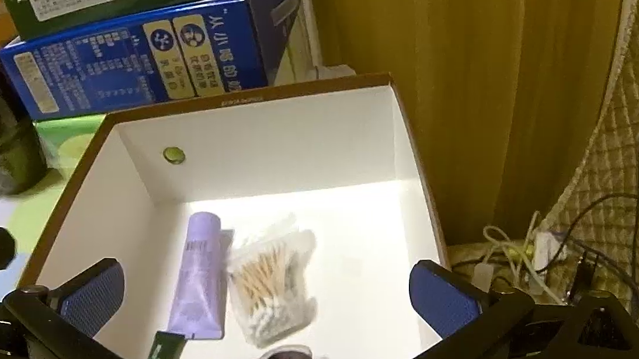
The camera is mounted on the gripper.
<question>Imagine wiping the image blank with a sideways stroke beginning at the right border. Does the tube vanish ahead of the centre point?
A) no
B) yes</question>
<answer>A)</answer>
<question>In a left-to-right scan of the image, is the tube met after or before the midpoint?
A) before
B) after</question>
<answer>A)</answer>
